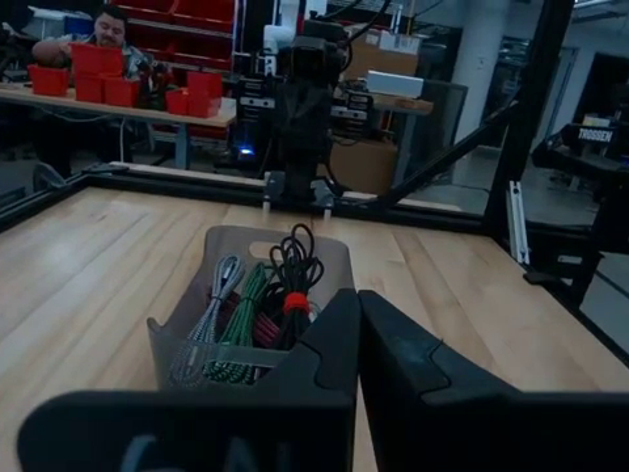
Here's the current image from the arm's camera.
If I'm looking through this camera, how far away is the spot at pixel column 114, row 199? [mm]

695 mm

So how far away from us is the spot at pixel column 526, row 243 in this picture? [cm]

69.8 cm

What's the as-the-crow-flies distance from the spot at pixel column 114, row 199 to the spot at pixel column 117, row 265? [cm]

23.7 cm

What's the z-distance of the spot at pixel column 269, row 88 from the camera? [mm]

618 mm

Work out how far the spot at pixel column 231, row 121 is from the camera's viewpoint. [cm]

226.8 cm

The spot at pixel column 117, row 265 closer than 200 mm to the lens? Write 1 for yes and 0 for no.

0

